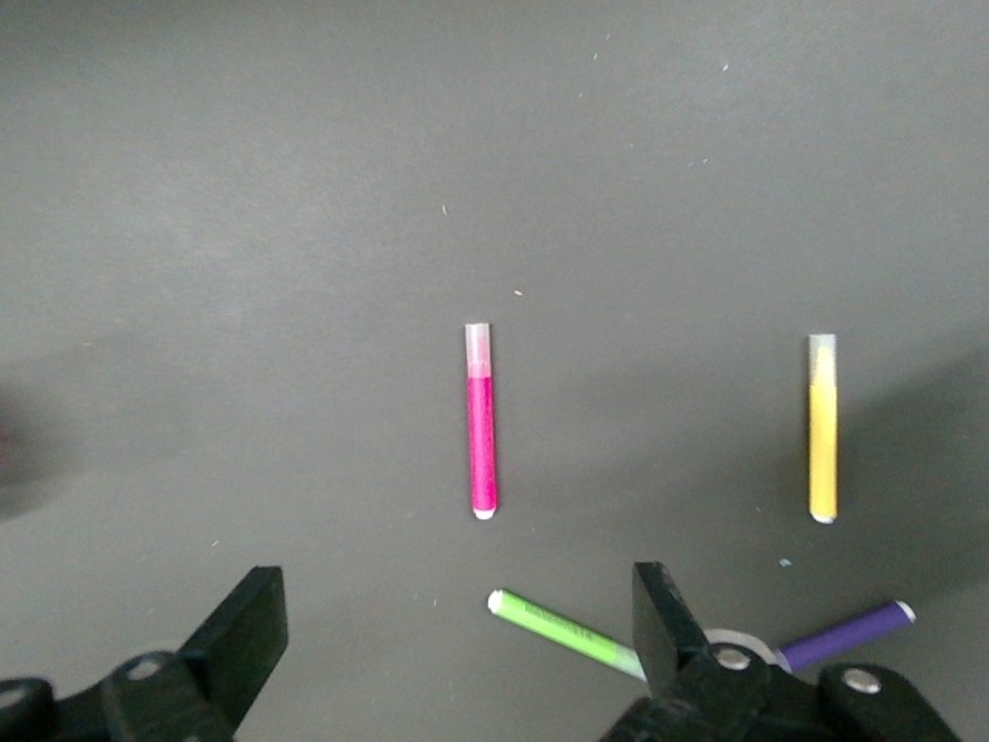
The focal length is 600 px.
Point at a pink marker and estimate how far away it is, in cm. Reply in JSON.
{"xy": [479, 333], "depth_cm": 39.9}
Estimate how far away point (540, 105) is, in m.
0.385
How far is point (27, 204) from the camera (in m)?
0.385
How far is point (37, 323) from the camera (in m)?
0.395
